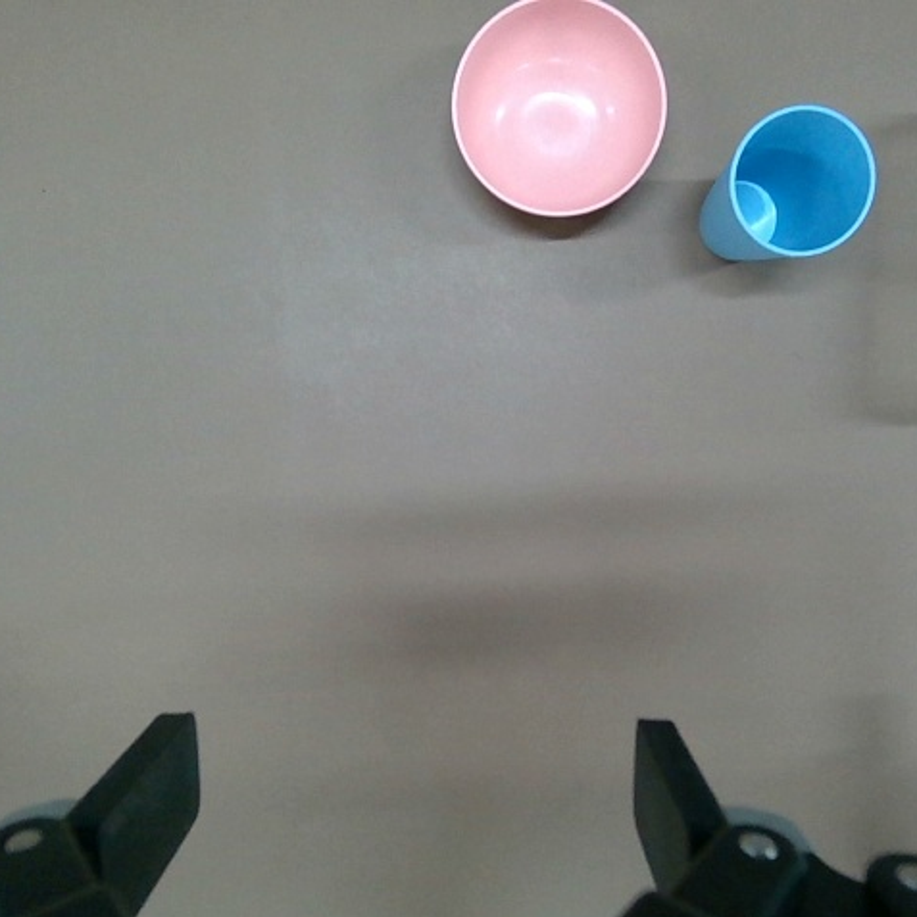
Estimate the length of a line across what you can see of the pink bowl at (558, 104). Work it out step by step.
Physical size ≈ 13.5 cm
Edge pixels: (452, 108), (666, 108)
Size in the image = 666 - 452 = 214 px
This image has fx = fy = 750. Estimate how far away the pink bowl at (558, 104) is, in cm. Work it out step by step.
Distance = focal length × physical size / size in the image = 750 × 13.5 / 214 = 47.3 cm
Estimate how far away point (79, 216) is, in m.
0.527
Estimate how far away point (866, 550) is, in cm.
55.2
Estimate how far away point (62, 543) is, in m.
0.555
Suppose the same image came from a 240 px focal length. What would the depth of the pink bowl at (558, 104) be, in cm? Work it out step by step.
Distance = focal length × physical size / size in the image = 240 × 13.5 / 214 = 15.1 cm
